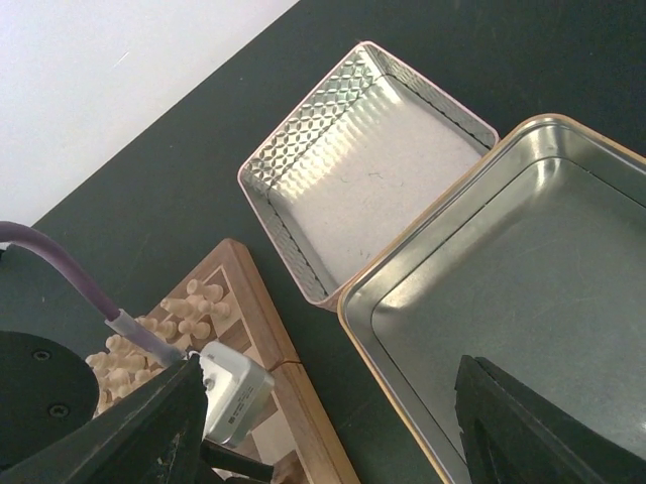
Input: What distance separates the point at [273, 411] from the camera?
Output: 298 mm
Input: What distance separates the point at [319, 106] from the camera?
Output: 369 mm
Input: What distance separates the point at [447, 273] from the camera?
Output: 284 mm
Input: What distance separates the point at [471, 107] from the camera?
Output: 320 mm
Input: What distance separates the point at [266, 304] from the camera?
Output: 350 mm
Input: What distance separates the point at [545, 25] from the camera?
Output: 308 mm
